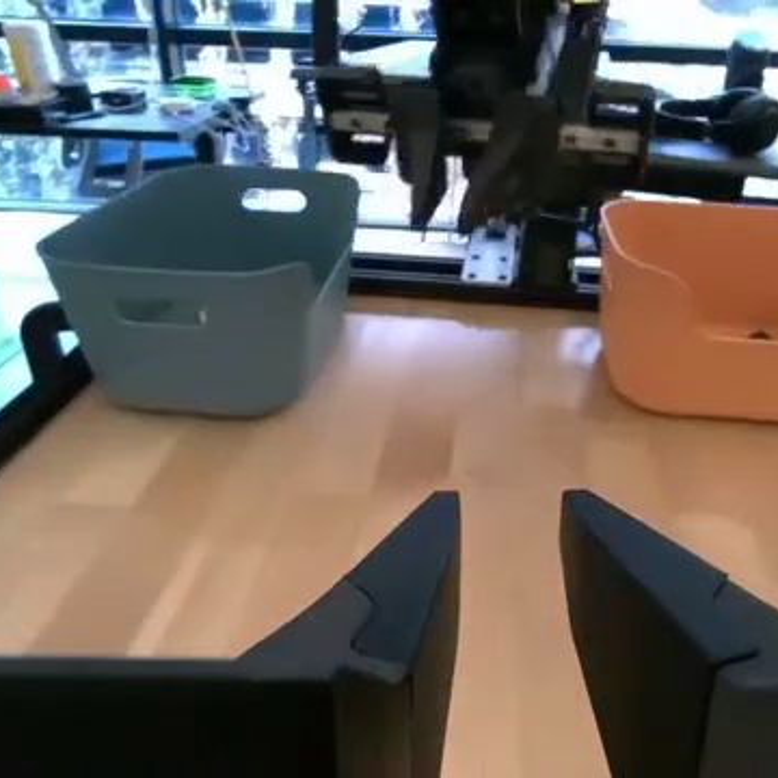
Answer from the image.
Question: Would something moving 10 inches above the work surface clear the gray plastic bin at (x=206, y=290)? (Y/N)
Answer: Y

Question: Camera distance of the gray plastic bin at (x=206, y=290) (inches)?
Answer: 17.2 inches

